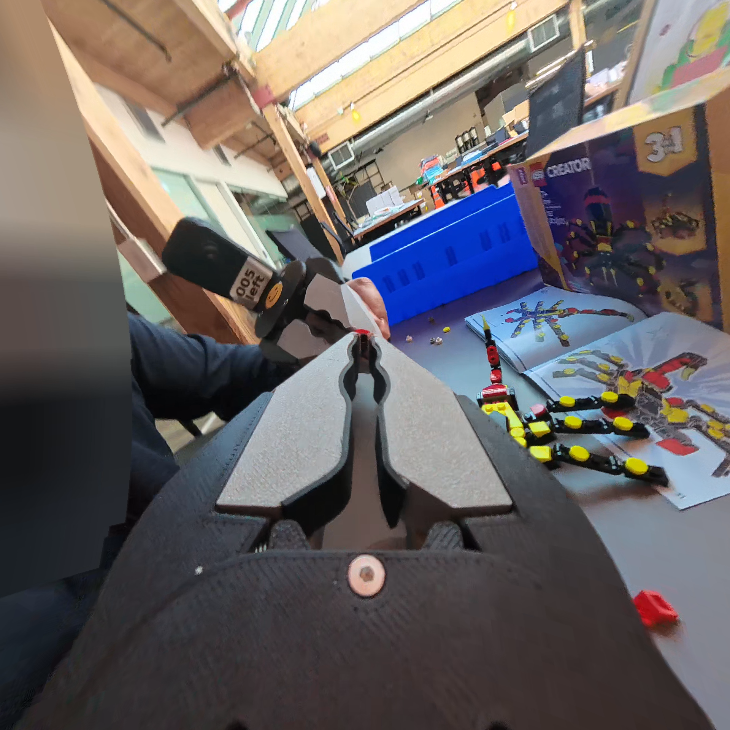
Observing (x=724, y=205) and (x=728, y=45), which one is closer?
(x=724, y=205)

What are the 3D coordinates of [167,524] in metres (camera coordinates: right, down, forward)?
(-0.039, 0.031, 0.060)

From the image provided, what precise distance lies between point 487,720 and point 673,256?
0.261 metres

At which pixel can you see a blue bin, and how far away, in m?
[446,253], 0.415 m

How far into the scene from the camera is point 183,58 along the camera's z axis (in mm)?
3748

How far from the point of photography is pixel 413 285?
0.446 metres

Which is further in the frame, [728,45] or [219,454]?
[728,45]

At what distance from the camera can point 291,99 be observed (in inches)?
193.83

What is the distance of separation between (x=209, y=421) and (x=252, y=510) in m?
1.743

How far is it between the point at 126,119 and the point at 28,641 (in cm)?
493.3

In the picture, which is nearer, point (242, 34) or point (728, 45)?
point (728, 45)

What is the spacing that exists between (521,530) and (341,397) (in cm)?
5.6

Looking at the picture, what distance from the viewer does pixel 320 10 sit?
161.07 inches

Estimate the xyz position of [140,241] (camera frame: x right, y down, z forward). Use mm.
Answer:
(-682, -374, 929)

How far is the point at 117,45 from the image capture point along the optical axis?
3.169 meters

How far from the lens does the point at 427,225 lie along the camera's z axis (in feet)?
1.913

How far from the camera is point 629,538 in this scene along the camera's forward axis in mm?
135

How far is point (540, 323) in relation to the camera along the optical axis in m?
0.282
